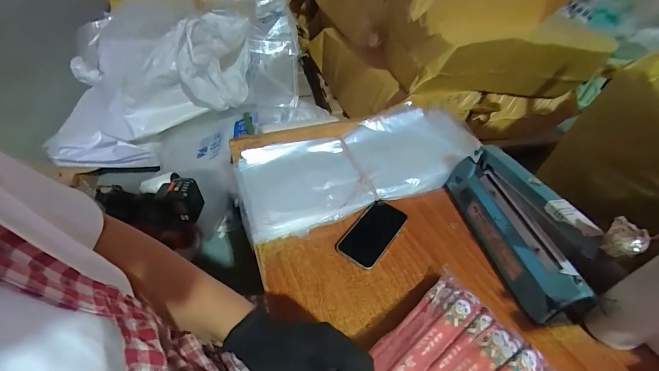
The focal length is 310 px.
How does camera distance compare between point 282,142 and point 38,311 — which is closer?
point 38,311

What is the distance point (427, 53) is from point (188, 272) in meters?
0.97

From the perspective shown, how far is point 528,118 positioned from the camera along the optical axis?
131.3 cm

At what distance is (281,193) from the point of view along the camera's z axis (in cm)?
59.0

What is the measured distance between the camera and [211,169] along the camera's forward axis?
927 mm

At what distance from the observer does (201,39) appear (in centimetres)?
95.9

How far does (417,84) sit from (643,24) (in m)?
2.11

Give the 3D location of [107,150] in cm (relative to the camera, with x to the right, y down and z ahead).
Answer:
(-76.6, -12.2, 105.5)

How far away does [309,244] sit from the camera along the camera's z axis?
544mm

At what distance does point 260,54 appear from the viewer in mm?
1323

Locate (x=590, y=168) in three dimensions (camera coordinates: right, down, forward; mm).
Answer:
(629, -41, 738)

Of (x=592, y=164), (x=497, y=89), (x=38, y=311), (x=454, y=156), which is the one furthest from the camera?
(x=497, y=89)

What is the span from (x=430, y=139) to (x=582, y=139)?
1.220ft

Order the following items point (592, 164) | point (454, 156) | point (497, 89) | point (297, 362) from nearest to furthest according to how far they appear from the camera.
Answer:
point (297, 362) < point (454, 156) < point (592, 164) < point (497, 89)

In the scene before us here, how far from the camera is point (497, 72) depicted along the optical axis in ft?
3.62

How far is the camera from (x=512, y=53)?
101.7 centimetres

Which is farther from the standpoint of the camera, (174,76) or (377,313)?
(174,76)

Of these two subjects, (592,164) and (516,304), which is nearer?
(516,304)

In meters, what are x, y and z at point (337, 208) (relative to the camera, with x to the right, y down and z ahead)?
(0.015, 0.041, 0.554)

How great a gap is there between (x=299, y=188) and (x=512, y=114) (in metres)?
1.13

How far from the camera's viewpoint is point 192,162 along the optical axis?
1073mm

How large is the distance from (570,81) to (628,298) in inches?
42.61

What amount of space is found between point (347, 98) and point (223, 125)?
0.60 meters
